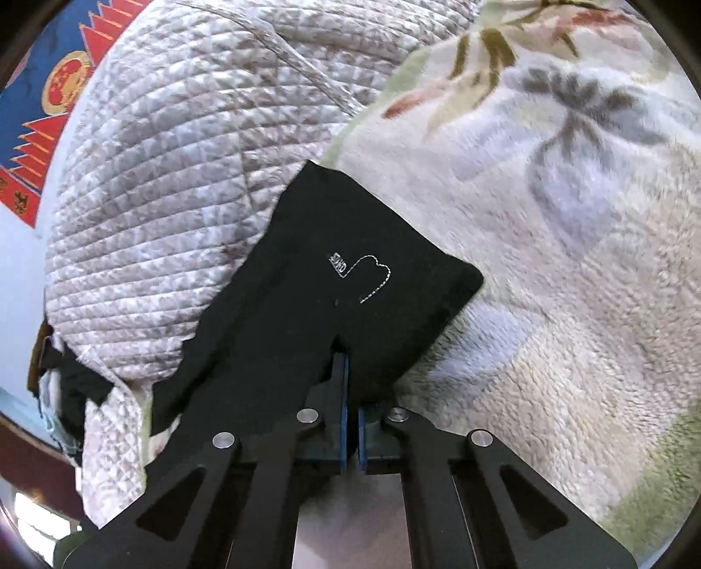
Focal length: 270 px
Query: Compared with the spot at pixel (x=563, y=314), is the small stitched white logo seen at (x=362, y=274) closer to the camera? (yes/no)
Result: No
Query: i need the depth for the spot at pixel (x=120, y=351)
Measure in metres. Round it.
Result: 0.43 m
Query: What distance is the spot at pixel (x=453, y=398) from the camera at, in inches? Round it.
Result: 4 in
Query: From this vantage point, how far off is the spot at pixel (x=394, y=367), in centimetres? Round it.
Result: 12 cm
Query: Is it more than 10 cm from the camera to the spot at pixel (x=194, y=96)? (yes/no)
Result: Yes
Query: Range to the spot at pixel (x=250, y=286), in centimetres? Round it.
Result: 29 cm
